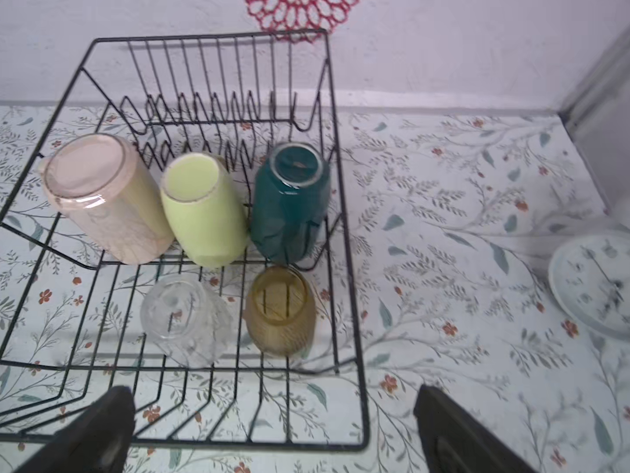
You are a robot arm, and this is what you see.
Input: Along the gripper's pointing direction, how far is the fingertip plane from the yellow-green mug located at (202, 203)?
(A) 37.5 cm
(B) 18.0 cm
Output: B
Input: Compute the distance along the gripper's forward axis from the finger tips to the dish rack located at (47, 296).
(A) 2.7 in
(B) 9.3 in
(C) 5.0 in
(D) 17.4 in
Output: B
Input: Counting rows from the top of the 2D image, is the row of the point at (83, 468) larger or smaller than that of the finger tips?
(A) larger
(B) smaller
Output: A
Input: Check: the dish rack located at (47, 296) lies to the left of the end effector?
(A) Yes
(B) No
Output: A
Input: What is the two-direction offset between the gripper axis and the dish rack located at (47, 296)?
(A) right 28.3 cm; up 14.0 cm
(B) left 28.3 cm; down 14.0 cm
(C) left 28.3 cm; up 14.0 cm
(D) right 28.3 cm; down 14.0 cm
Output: B
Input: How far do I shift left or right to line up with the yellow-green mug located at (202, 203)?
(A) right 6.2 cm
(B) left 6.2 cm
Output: B
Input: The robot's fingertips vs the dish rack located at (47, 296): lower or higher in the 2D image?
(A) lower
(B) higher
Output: A
